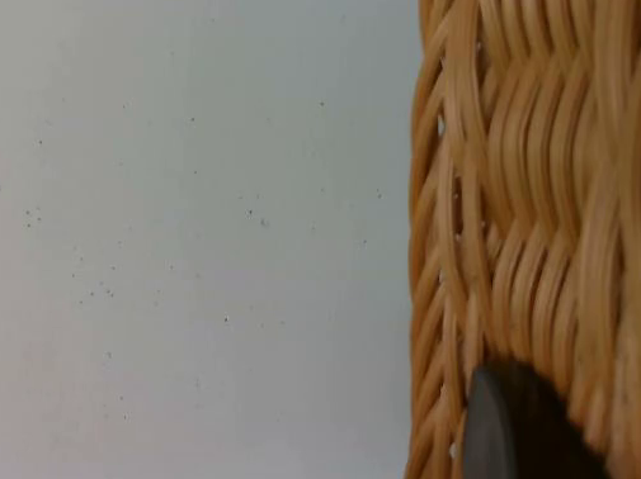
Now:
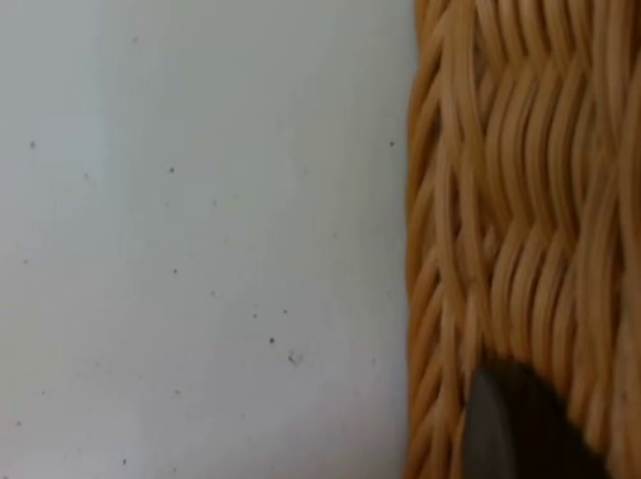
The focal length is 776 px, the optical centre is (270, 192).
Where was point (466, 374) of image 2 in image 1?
moved
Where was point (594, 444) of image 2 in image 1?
on the gripper
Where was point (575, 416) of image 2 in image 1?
on the gripper
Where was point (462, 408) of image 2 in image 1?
moved
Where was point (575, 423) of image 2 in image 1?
on the gripper
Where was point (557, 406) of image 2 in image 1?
on the gripper
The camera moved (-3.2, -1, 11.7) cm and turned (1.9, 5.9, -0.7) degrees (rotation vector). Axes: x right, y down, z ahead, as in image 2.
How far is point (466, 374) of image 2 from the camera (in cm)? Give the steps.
In image 1: it moved, so can't triangulate
Depth ≈ 12.0 cm
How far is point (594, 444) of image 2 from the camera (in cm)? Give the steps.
In image 1: it moves with the camera, so can't triangulate
Depth ≈ 8.9 cm
